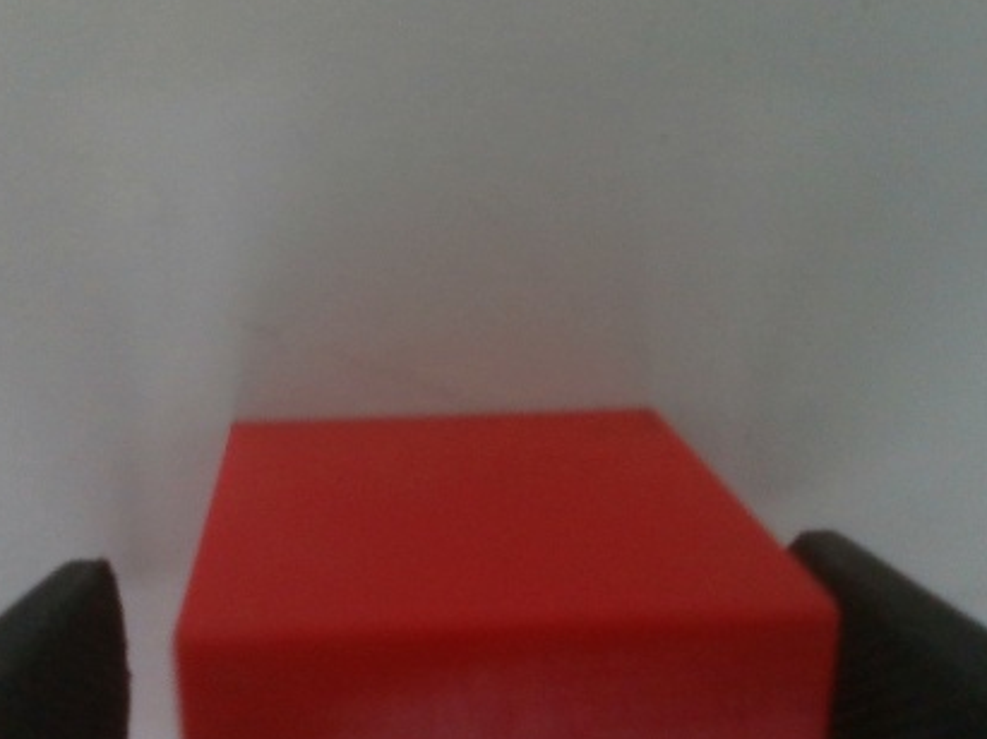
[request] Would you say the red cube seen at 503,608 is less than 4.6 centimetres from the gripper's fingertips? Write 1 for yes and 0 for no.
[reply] 1
